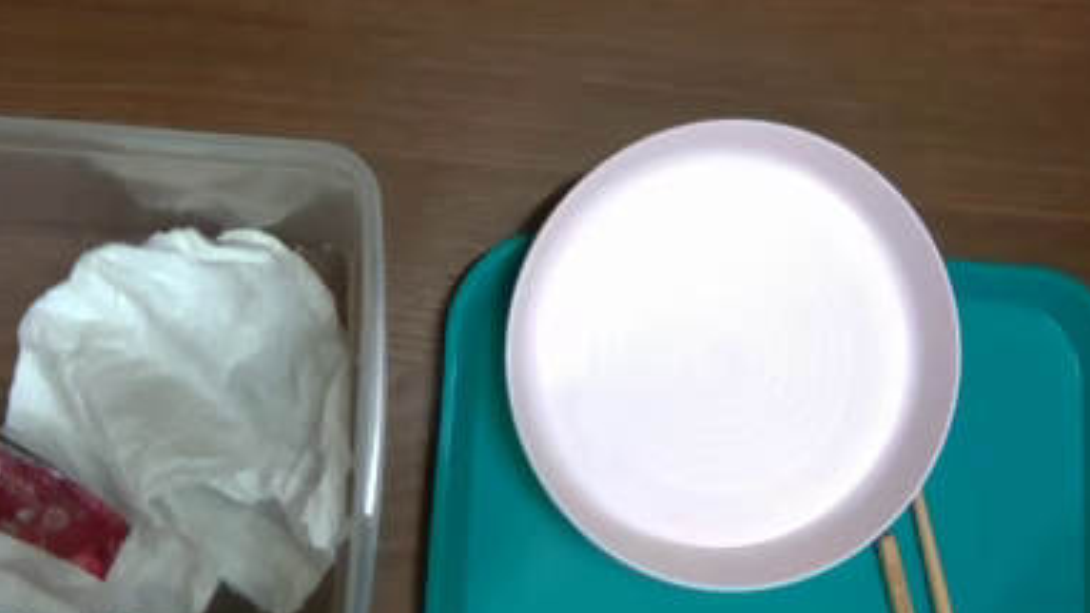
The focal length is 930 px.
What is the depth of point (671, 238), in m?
0.388
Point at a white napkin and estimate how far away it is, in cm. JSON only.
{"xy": [184, 383], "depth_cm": 34.8}
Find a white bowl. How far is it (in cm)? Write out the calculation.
Pixel: (734, 323)
Edge pixels: (734, 121), (734, 588)
Apparent span = 588 - 121 = 467 px
Actual span ≈ 18.9 cm
Distance from the camera = focal length × actual span / apparent span = 930 × 18.9 / 467 = 37.6 cm
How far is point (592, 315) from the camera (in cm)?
38.2
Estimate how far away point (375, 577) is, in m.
0.374
